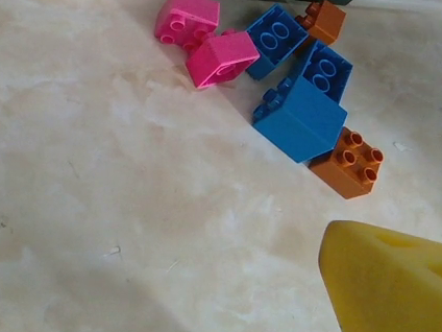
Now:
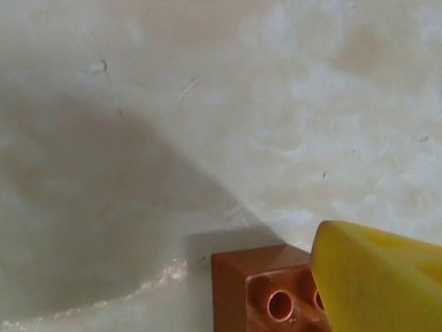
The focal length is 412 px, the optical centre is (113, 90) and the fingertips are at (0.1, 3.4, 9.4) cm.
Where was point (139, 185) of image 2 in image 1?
out of view
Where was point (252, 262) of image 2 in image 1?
out of view
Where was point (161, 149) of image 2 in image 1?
[154, 309]
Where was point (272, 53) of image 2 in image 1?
[228, 243]
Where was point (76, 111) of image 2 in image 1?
[100, 279]
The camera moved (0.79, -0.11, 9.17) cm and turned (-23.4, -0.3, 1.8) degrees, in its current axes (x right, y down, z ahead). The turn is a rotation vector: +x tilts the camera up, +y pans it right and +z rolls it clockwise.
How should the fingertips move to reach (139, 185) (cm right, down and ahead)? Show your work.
Same point in image 1: out of view, so can't triangulate
Depth by eye ~ 13.1 cm
Right of the camera = (x - centre x) * depth / focal length = (139 - 113) * 13.1 / 412 = 0.8 cm
Down from the camera = (y - centre y) * depth / focal length = (185 - 90) * 13.1 / 412 = 3.0 cm
Offset = (right, down, depth) - fingertips = (0.8, 3.0, 13.1) - (0.1, 3.4, 9.4) = (0.7, -0.4, 3.7) cm
Between the fingers? no
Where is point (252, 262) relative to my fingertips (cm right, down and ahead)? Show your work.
Same point in image 1: out of view, so can't triangulate
Depth by eye ~ 12.8 cm
Right of the camera = (x - centre x) * depth / focal length = (252 - 113) * 12.8 / 412 = 4.3 cm
Down from the camera = (y - centre y) * depth / focal length = (262 - 90) * 12.8 / 412 = 5.3 cm
Offset = (right, down, depth) - fingertips = (4.3, 5.3, 12.8) - (0.1, 3.4, 9.4) = (4.2, 1.9, 3.4) cm
Between the fingers? no
